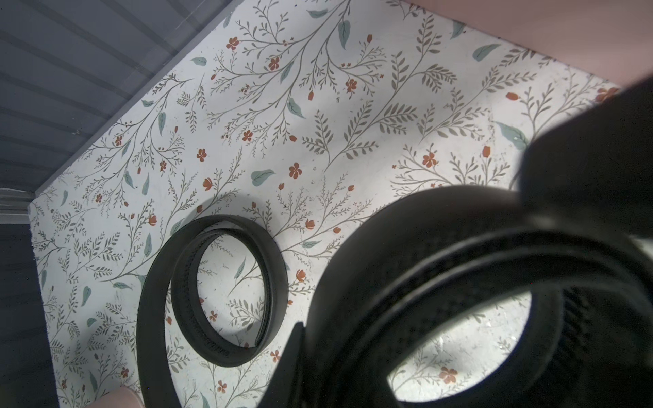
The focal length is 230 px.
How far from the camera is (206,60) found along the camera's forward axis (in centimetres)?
32.0

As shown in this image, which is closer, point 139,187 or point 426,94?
point 426,94

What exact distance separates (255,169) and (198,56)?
18.9 cm

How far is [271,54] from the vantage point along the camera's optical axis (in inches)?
11.32

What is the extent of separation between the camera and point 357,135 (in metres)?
0.24

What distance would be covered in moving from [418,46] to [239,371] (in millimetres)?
387

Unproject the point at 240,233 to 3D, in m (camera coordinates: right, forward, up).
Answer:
(-0.090, 0.240, -0.030)

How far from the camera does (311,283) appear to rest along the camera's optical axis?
247 mm

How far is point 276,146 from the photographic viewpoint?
27.3 centimetres

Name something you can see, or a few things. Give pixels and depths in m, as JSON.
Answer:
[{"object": "belts", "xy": [278, 282], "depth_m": 0.235}]

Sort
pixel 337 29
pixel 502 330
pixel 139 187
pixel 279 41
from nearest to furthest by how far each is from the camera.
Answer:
pixel 502 330, pixel 337 29, pixel 279 41, pixel 139 187

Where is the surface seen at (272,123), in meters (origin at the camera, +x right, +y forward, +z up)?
(-0.065, 0.277, 0.090)

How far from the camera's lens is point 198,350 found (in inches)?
9.69

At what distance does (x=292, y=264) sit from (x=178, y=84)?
0.30 m

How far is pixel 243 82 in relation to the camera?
0.974 feet

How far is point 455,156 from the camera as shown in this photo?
21.4 cm

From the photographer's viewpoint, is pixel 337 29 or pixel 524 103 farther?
pixel 337 29

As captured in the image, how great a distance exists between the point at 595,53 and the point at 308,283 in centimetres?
30.3
